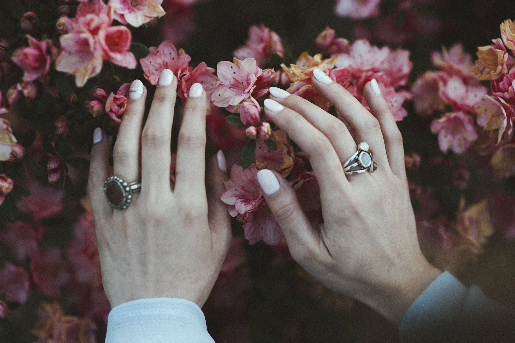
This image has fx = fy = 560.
1. Could you tell me the width of the cluster of pink flowers seen at (450, 99) (millimetres)? Digits only.
58
2. Teleop here, how wide is the silver ring seen at (120, 191) so I can set the jaws (millimetres)? Digits only.
22
3. Can you measure the cluster of pink flowers seen at (450, 99) to the silver ring seen at (120, 191) (millimetres)? Digits only.
260
4. Compare the depth of the silver ring seen at (120, 191) and the cluster of pink flowers seen at (450, 99); which is closer to the camera?
silver ring
